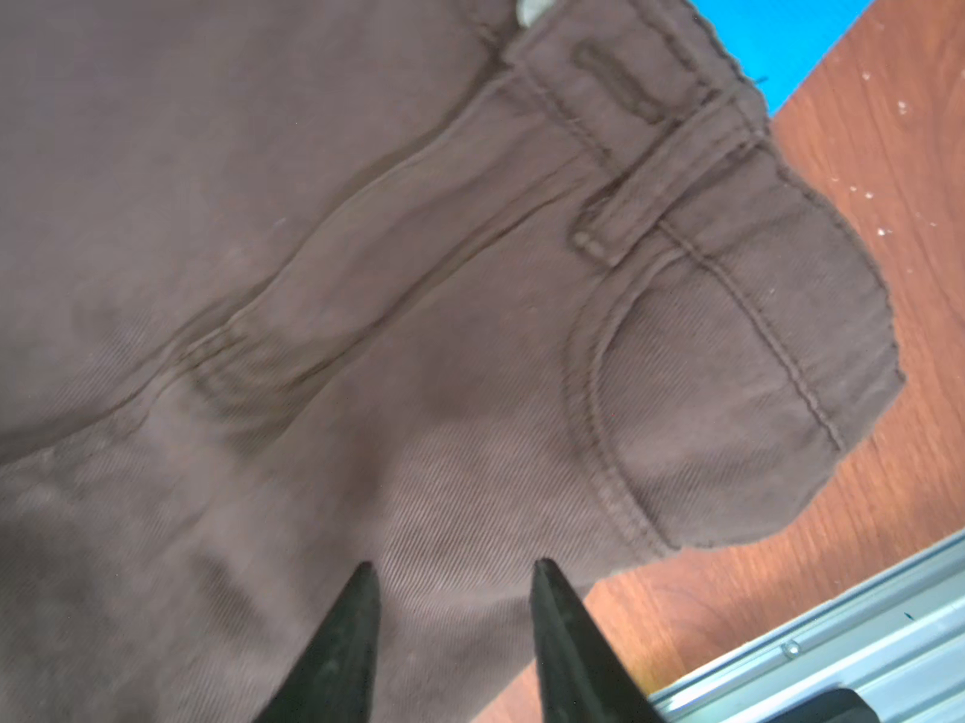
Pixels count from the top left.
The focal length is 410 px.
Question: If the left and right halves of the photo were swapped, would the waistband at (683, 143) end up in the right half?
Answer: no

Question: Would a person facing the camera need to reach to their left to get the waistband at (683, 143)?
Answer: yes

